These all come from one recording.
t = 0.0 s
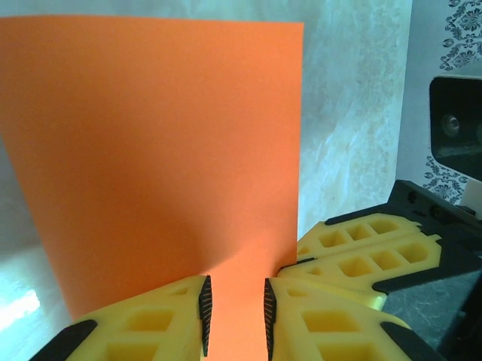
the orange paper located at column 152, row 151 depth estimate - 2.9 inches
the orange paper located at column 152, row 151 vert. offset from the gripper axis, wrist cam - 1.8 inches up
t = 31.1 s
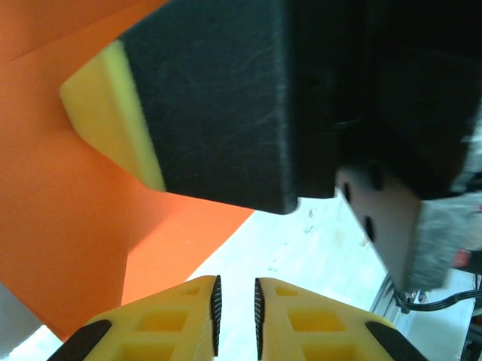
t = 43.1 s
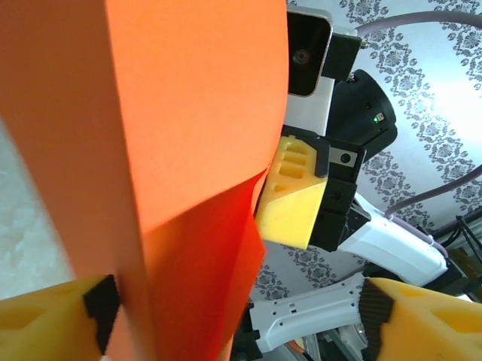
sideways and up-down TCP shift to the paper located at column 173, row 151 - 0.6 inches left and 1.8 inches up
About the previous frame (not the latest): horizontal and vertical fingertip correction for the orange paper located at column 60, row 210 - 2.2 inches left and 0.9 inches up
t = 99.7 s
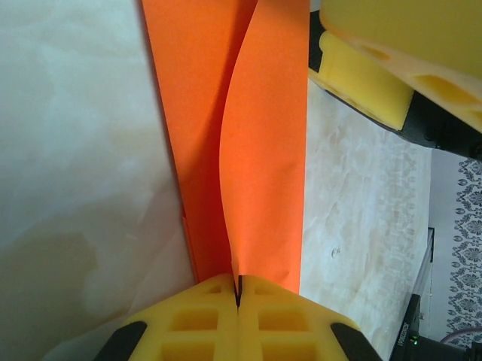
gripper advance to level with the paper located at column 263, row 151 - 1.0 inches
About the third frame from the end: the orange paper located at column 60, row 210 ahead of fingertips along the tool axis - 0.4 inches
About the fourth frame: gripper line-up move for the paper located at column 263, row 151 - 0.3 inches right and 1.5 inches up
